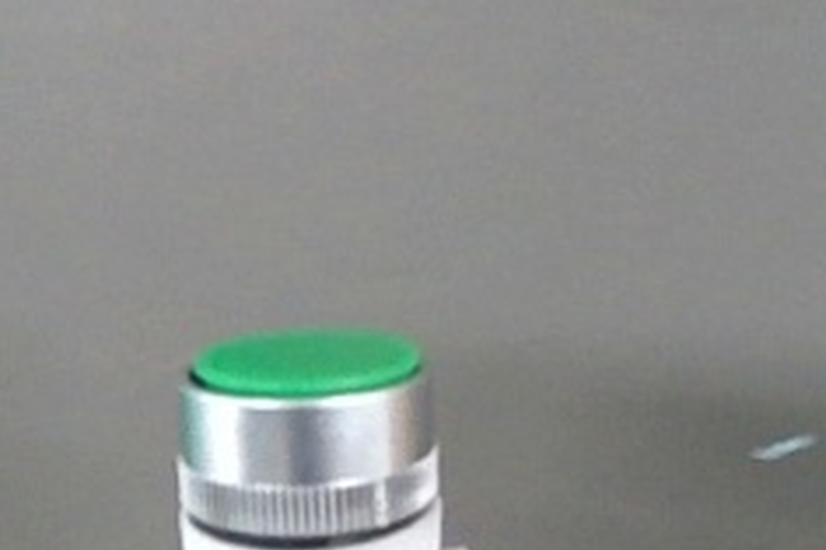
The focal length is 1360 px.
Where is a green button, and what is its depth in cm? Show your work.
Location: (313, 359)
Edge pixels: (197, 364), (421, 364)
Size in pixels = 421 − 197 = 224 px
Physical size ≈ 2.4 cm
Distance = focal length × physical size ÷ size in pixels = 1360 × 2.4 ÷ 224 = 14.6 cm
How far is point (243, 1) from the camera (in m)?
0.287
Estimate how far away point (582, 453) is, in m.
0.303
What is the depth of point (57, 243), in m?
0.299
